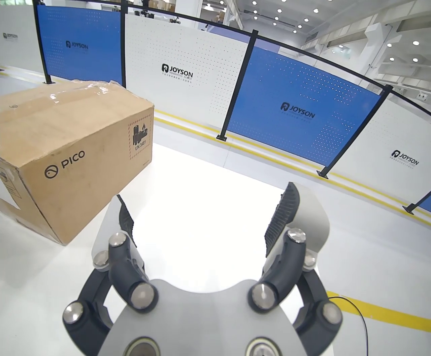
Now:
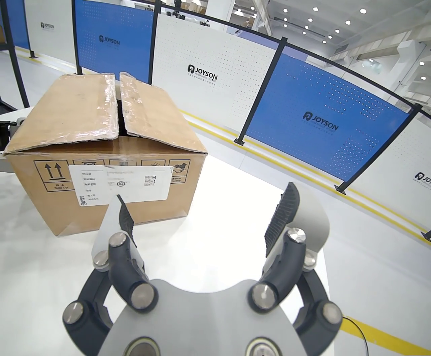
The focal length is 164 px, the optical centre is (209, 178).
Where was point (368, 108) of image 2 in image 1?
[341, 94]
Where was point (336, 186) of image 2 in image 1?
[319, 172]
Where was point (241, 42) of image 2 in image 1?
[213, 38]
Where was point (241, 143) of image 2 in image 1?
[224, 138]
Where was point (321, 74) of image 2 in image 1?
[293, 64]
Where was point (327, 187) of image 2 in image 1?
[310, 174]
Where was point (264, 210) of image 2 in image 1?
[248, 205]
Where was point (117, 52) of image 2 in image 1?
[85, 57]
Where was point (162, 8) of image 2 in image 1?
[129, 8]
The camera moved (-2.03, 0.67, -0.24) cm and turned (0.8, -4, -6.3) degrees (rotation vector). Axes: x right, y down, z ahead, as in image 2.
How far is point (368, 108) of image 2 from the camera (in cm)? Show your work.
In image 1: (341, 94)
Lens distortion: too large to triangulate
Depth ≈ 155.0 cm
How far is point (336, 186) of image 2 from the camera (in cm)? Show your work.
In image 1: (319, 172)
Lens distortion: too large to triangulate
Depth ≈ 211.7 cm
